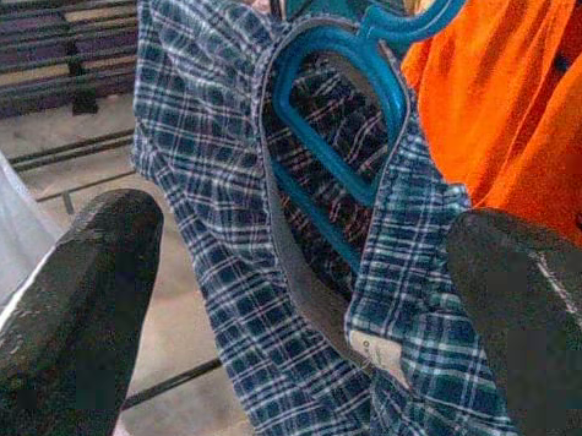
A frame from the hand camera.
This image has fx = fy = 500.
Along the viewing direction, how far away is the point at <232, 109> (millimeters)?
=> 227 millimeters.
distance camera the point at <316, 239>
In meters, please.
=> 0.249 meters.
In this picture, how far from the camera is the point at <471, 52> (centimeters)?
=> 42.5 centimeters.
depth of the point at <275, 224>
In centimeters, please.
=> 22.5 centimeters.
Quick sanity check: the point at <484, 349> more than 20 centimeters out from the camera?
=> No.
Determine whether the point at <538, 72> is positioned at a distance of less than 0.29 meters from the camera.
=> No.
